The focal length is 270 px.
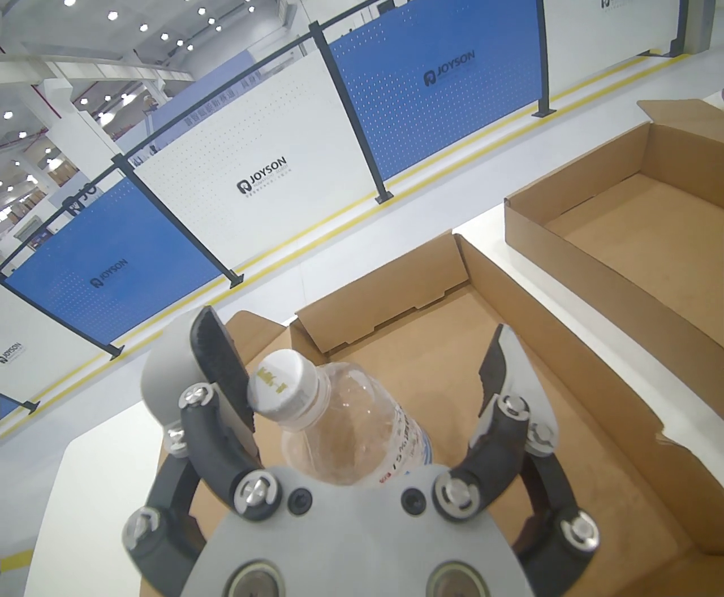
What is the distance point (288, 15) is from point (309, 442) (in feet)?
9.98

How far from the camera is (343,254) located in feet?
6.55

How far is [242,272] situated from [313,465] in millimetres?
2539

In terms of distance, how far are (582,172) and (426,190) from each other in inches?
75.54

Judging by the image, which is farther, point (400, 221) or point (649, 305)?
point (400, 221)

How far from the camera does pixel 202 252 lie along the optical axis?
2.22 meters

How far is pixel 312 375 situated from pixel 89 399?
3.30 meters

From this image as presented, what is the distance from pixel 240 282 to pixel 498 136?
243.6cm

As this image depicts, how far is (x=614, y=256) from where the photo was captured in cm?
27.3

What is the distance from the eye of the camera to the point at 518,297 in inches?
9.31

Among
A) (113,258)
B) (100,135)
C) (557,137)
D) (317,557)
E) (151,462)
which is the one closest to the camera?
(317,557)

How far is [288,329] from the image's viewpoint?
31.1cm

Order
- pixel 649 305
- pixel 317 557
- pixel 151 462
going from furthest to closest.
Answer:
pixel 151 462
pixel 649 305
pixel 317 557

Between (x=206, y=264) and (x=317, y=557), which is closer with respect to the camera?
(x=317, y=557)

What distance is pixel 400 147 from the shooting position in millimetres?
2060

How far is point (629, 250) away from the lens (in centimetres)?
26.9

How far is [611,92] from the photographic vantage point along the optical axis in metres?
1.83

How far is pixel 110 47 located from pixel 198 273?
254.4 centimetres

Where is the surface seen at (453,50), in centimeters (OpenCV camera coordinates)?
(64.2, -173.3, 170.0)

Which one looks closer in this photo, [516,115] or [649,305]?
[649,305]

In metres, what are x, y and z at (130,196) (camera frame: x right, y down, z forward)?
(-1.594, -0.802, 1.822)

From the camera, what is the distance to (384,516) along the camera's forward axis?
5.7 cm

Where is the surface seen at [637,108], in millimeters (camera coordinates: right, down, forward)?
(1912, -1377, 1620)
